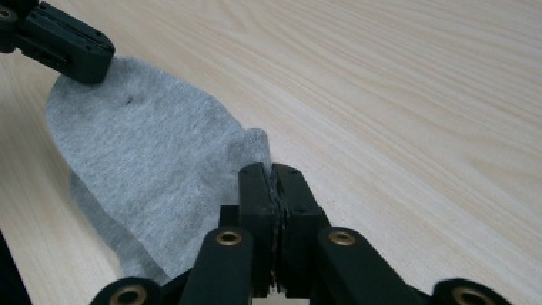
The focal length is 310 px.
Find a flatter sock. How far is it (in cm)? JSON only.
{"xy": [156, 146], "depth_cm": 16.4}
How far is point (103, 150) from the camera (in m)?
0.169
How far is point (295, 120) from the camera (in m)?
0.217
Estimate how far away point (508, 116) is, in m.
0.201
